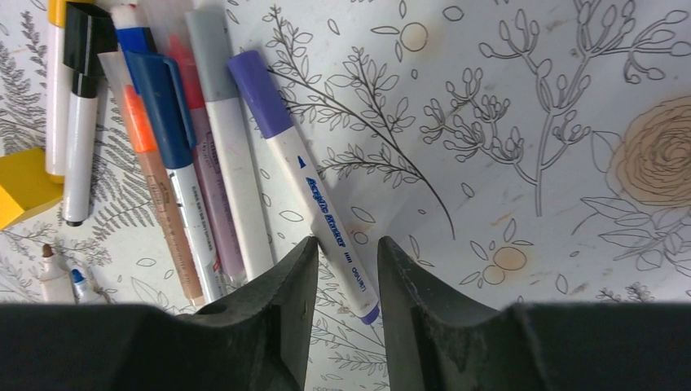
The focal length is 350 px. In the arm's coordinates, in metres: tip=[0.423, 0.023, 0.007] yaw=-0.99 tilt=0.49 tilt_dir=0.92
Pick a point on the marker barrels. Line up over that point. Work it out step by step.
Marker barrels: pixel (326, 215)
Going straight down, the gripper lands at: (348, 239)
Error right in the image ~ -0.009 m
Error up in the image ~ 0.012 m
Image right, in the arm's axes = (cos(yaw), sin(yaw)) = (cos(-0.99), sin(-0.99)) = (0.549, -0.836)
Image up, in the arm's axes = (-sin(yaw), cos(yaw)) = (0.836, 0.549)
Move = error right * image right + error up * image up = -0.009 * (0.549, -0.836) + 0.012 * (0.836, 0.549) = (0.005, 0.014) m
Target = tip + move = (0.423, 0.023) + (0.005, 0.014) = (0.428, 0.037) m
Distance to move = sqrt(0.005**2 + 0.014**2) = 0.015 m
Lined up already (within 0.02 m)? 0.015 < 0.02, so yes
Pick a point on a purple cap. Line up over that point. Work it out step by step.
Purple cap: pixel (260, 93)
Going straight down, the gripper lands at: (348, 239)
Error right in the image ~ -0.031 m
Error up in the image ~ 0.062 m
Image right, in the arm's axes = (cos(yaw), sin(yaw)) = (cos(-0.99), sin(-0.99)) = (0.549, -0.836)
Image up, in the arm's axes = (-sin(yaw), cos(yaw)) = (0.836, 0.549)
Move = error right * image right + error up * image up = -0.031 * (0.549, -0.836) + 0.062 * (0.836, 0.549) = (0.035, 0.060) m
Target = tip + move = (0.423, 0.023) + (0.035, 0.060) = (0.458, 0.083) m
Distance to move = sqrt(0.035**2 + 0.060**2) = 0.069 m
Lined up already (within 0.02 m)? 0.069 >= 0.02, so no
